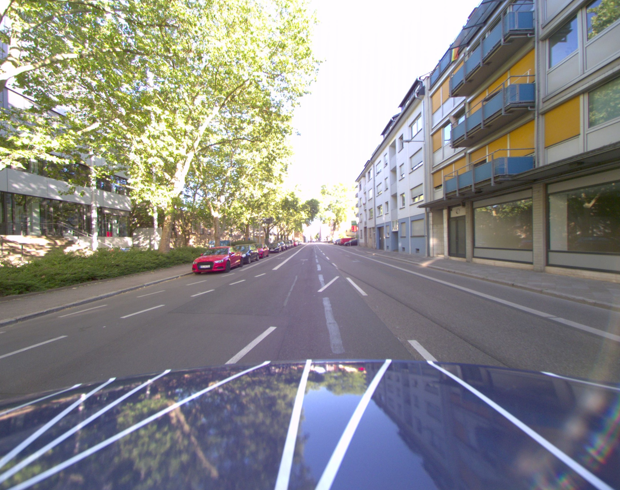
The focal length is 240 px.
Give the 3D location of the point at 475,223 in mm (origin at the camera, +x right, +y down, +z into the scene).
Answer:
(8895, -1159, 12687)

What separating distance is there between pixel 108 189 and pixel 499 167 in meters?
33.1

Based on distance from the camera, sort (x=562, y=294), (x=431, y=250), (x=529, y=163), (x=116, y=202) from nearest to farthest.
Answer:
(x=562, y=294)
(x=529, y=163)
(x=431, y=250)
(x=116, y=202)

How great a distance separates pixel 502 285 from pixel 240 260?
12916mm

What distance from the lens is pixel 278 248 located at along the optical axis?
3184 centimetres

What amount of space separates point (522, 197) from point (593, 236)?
23.9 ft

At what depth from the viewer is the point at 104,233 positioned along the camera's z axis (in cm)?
2460

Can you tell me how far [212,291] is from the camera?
837 centimetres

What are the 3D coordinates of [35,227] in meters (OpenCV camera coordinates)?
(-22.37, -1.42, 19.03)

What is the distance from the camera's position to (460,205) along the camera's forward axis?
13.9 metres

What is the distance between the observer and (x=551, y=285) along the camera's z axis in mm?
7428

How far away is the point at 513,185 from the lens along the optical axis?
370 inches

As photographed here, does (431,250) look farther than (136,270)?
Yes

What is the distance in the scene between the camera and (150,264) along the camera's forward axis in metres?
12.8

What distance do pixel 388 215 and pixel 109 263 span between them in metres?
24.7

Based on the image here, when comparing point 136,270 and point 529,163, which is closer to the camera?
point 529,163

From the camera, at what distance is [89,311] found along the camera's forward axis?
644 centimetres

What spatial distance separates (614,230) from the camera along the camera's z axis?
1273 cm

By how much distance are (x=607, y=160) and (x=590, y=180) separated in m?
1.33

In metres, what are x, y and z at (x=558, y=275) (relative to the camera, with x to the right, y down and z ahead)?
(8.87, 1.08, 8.45)

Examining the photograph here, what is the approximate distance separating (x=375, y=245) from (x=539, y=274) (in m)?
23.3

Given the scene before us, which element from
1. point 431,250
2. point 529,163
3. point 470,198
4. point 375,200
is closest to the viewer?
point 529,163

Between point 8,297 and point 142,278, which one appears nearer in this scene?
point 8,297
